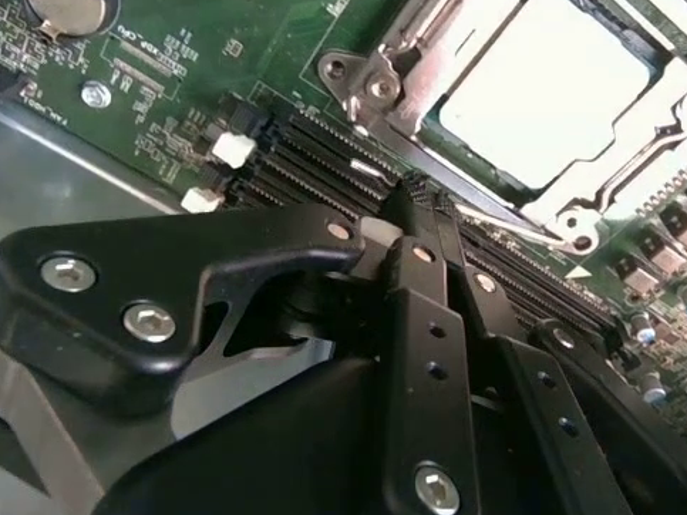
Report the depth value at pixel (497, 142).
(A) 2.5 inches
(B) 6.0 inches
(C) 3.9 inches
B
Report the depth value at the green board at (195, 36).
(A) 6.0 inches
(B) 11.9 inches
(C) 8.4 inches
A
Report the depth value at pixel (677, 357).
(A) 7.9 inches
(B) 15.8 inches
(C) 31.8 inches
A
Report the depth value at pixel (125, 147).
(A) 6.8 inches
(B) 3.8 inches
A
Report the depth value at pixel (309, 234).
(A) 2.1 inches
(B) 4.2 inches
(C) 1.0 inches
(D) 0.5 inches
B
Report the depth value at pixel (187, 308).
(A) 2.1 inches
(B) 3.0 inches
B
